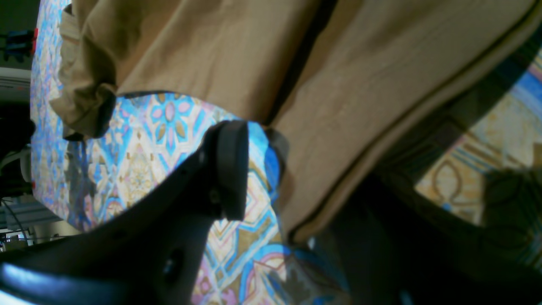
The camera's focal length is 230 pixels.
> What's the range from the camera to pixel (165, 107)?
roughly 21.0 centimetres
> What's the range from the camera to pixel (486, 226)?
roughly 8.1 centimetres
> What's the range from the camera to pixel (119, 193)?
roughly 27.7 centimetres
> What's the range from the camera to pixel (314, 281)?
roughly 11.7 centimetres
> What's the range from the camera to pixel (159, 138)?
roughly 21.9 centimetres
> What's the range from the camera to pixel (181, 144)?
roughly 19.8 centimetres
